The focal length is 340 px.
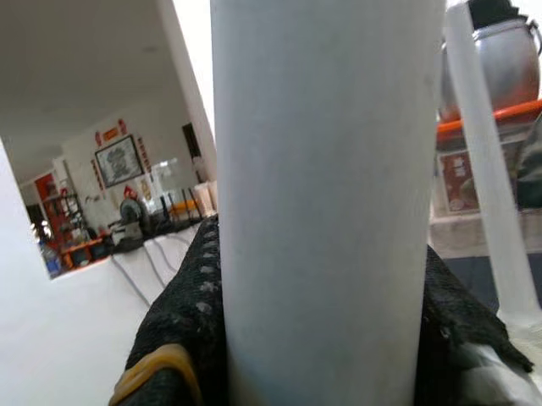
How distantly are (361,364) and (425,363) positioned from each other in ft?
0.047

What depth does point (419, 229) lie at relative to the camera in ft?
0.190

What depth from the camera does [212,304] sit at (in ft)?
0.200

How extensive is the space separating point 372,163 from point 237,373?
43 millimetres

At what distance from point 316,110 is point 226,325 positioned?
40 mm

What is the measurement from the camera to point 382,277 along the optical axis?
0.175 ft

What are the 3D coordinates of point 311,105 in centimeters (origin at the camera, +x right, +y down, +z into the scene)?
(0.6, -1.5, 5.4)

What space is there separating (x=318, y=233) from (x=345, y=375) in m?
0.024

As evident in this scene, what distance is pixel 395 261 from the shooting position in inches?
2.15

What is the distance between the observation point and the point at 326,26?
53 millimetres

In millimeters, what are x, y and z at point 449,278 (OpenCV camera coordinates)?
(35, 16, 67)

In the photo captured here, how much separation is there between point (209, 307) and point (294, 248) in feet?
0.066

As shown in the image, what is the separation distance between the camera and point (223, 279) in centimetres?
6.0

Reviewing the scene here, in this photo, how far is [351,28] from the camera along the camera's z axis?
54mm

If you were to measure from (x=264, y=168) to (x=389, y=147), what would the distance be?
0.021 metres

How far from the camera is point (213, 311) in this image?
6.0 cm

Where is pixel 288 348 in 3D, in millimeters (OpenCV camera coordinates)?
(3, 24, 54)

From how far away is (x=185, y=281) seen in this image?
0.064 metres
